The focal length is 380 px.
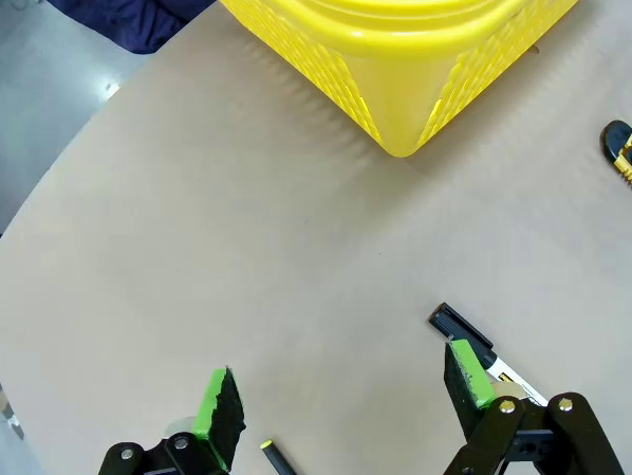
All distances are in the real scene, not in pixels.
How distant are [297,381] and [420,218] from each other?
134 mm

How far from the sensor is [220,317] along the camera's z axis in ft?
0.847

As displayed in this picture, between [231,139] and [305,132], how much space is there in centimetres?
5.6

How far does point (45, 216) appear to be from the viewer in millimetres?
306

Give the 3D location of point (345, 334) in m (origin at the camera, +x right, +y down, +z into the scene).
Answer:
(0.019, 0.063, 0.241)

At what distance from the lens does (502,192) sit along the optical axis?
0.234m

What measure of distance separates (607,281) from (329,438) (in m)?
0.220

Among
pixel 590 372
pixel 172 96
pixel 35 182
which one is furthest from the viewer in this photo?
pixel 35 182

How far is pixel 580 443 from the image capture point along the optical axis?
67 millimetres

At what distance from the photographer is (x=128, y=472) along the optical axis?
0.075 m

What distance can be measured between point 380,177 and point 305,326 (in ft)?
0.361

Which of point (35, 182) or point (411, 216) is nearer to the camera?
point (411, 216)

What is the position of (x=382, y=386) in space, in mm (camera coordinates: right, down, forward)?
(43, 96, 232)

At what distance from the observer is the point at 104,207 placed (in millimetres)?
291

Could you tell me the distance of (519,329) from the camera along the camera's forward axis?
0.721 ft

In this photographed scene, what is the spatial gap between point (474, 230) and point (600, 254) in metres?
0.099

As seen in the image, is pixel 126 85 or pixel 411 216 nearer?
pixel 411 216

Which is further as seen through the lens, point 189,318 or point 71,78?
point 71,78

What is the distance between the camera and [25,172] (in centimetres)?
148.4

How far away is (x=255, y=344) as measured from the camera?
0.251m

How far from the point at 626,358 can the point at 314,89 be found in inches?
11.98

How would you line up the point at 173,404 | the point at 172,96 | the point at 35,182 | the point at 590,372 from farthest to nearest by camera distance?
the point at 35,182 → the point at 172,96 → the point at 173,404 → the point at 590,372

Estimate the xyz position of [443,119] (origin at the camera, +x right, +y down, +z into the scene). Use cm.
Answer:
(7.3, -6.8, 20.4)
